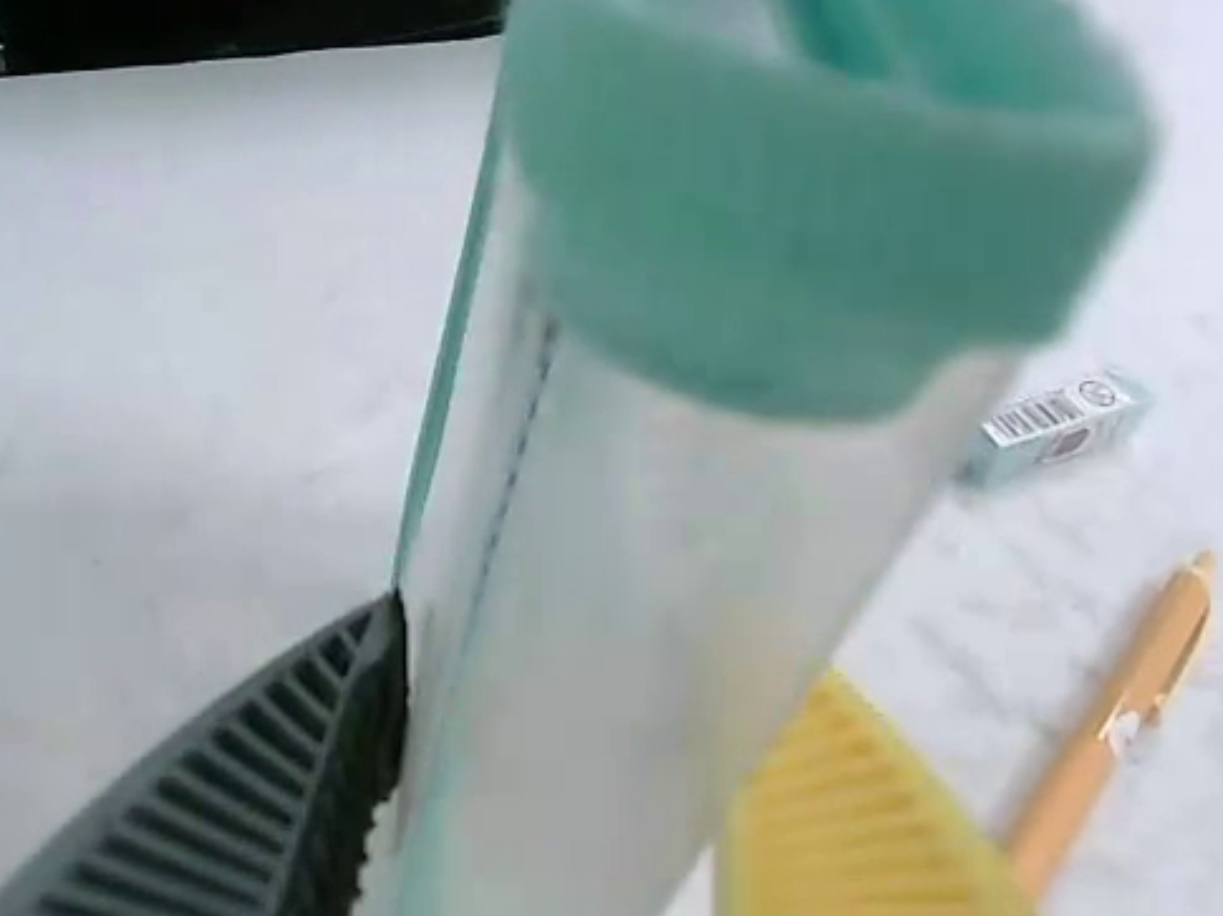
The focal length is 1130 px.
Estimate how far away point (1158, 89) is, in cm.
47.1
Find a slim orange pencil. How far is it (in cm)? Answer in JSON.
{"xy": [1128, 710], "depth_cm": 27.0}
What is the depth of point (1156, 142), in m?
0.437
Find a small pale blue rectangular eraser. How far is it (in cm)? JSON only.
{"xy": [1062, 422], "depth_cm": 32.5}
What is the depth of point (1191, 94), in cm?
47.1
